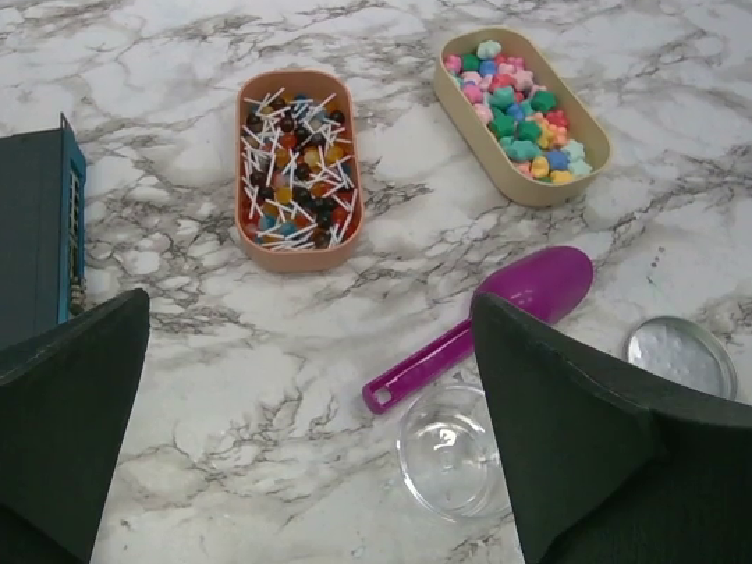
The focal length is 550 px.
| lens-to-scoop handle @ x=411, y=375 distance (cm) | 39 |
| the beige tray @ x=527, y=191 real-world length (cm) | 20 |
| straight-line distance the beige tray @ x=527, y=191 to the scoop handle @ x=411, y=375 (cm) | 19 |
